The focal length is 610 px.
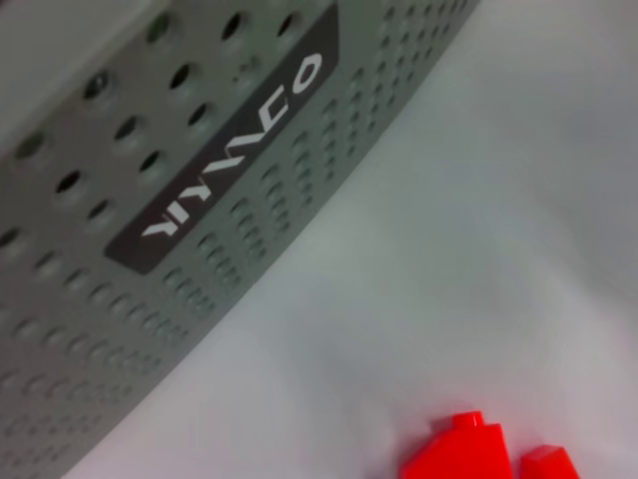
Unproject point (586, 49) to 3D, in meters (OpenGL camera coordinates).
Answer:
(0.104, 0.074, -0.232)

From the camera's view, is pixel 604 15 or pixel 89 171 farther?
pixel 604 15

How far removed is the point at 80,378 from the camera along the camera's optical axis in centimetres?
12.8

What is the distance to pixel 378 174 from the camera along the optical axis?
21.8 cm

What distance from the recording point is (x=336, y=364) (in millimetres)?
201

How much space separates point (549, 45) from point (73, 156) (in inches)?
8.20

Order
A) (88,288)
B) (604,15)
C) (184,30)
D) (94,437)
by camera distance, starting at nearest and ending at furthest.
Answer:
(184,30) → (88,288) → (94,437) → (604,15)

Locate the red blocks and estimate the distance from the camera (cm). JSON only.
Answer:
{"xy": [459, 451], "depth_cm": 18.3}

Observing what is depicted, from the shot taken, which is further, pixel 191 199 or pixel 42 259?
pixel 191 199

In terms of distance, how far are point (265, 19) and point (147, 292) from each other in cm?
6.1

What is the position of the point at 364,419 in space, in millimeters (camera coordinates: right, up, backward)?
(17, -57, -197)

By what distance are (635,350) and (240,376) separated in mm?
131

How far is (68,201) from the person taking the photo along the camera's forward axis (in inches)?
3.15

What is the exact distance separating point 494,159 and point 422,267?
49 millimetres

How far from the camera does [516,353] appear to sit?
0.664 ft

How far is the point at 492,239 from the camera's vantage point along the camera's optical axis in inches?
8.36

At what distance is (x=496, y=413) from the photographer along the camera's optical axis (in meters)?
0.198

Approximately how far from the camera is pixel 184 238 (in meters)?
0.119
